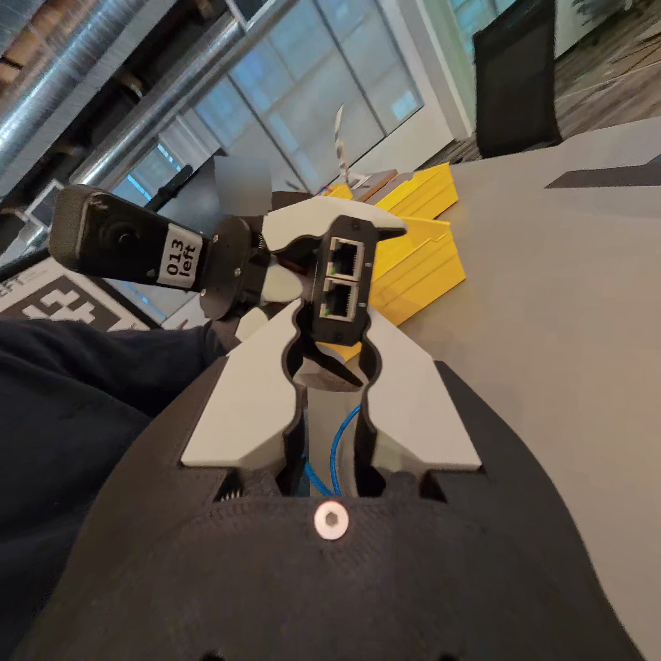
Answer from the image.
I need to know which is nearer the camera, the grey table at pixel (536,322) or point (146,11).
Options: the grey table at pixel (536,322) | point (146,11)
the grey table at pixel (536,322)

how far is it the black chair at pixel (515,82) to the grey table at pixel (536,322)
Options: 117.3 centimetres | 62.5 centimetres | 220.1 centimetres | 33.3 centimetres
117.3 centimetres

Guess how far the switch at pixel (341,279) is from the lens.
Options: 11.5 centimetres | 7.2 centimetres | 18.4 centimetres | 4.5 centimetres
11.5 centimetres

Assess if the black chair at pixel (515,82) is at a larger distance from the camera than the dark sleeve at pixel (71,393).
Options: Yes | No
Yes

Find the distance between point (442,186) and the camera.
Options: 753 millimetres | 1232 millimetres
753 millimetres

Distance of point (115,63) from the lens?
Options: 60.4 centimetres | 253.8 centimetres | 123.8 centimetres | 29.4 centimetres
253.8 centimetres

